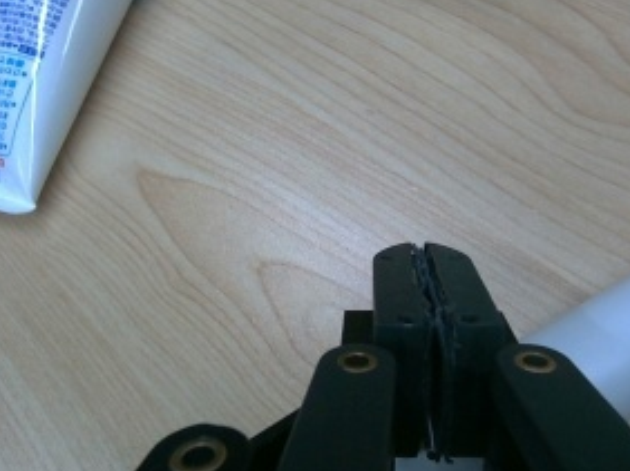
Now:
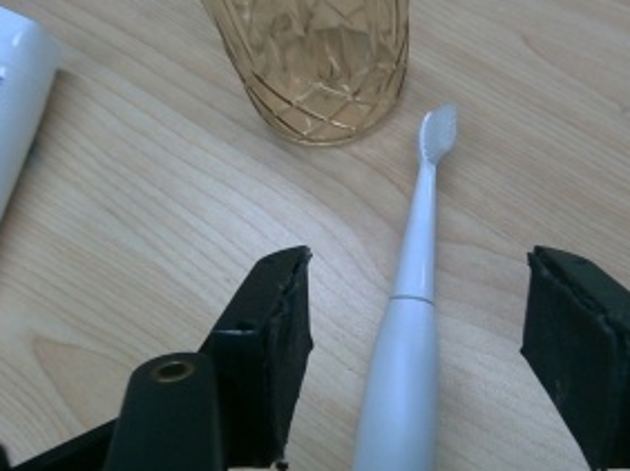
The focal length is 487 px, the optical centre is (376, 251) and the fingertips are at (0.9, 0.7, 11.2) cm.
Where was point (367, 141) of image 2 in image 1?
out of view
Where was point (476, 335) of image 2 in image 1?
out of view
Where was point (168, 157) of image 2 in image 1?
out of view
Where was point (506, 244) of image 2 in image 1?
out of view
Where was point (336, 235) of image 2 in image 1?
[505, 65]
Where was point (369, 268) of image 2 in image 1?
[551, 99]
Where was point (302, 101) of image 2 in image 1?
out of view
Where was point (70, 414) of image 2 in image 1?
[177, 251]
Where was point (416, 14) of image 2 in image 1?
out of view
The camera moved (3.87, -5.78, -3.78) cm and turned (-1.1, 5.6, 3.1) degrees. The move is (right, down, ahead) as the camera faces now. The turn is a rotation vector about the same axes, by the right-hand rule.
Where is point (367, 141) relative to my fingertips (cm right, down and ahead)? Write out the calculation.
Same point in image 1: out of view, so can't triangulate
Depth by eye ~ 21.0 cm
Right of the camera = (x - centre x) * depth / focal length = (367 - 376) * 21.0 / 487 = -0.4 cm
Down from the camera = (y - centre y) * depth / focal length = (141 - 251) * 21.0 / 487 = -4.7 cm
Offset = (right, down, depth) - fingertips = (-0.4, -4.7, 21.0) - (0.9, 0.7, 11.2) = (-1.3, -5.4, 9.8) cm
Between the fingers? no
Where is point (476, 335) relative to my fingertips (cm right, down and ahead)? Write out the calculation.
Same point in image 1: out of view, so can't triangulate
Depth by eye ~ 17.5 cm
Right of the camera = (x - centre x) * depth / focal length = (476 - 376) * 17.5 / 487 = 3.6 cm
Down from the camera = (y - centre y) * depth / focal length = (335 - 251) * 17.5 / 487 = 3.0 cm
Offset = (right, down, depth) - fingertips = (3.6, 3.0, 17.5) - (0.9, 0.7, 11.2) = (2.7, 2.3, 6.3) cm
Between the fingers? no
